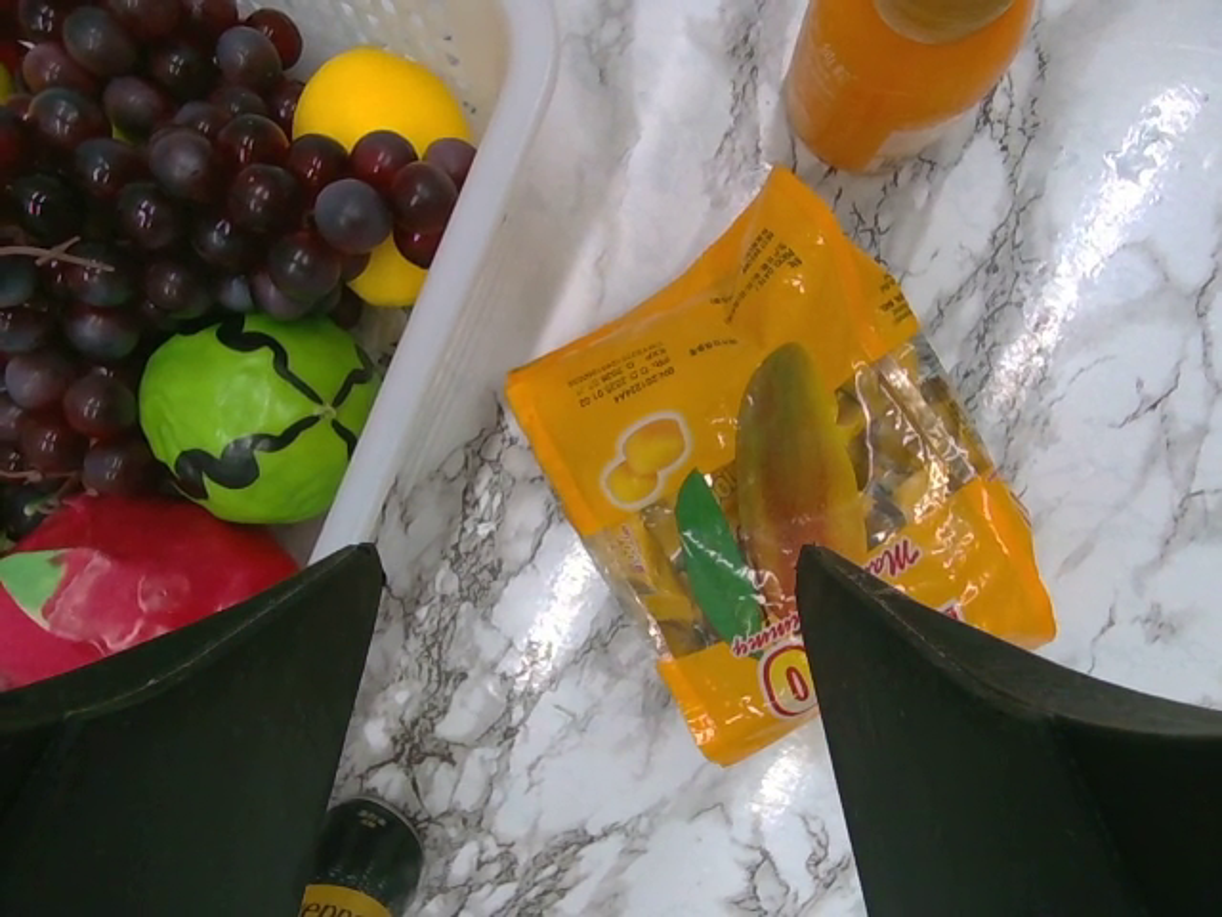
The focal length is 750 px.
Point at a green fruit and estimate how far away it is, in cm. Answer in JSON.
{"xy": [256, 402], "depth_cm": 23.9}
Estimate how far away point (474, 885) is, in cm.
34.7
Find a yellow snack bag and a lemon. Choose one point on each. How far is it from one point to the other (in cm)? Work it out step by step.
Yellow snack bag: at (766, 411), depth ≈ 23.0 cm
Lemon: at (367, 90), depth ≈ 23.8 cm
Offset in the image plane ≈ 16.3 cm
Depth offset = 23.8 - 23.0 = 0.8 cm
Total distance = √(offset in the image plane² + depth offset²) = √(16.3² + 0.8²) = 16.3 cm
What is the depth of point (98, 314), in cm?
23.1
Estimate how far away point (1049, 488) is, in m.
0.294
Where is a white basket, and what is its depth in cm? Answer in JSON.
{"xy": [405, 425], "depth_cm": 21.4}
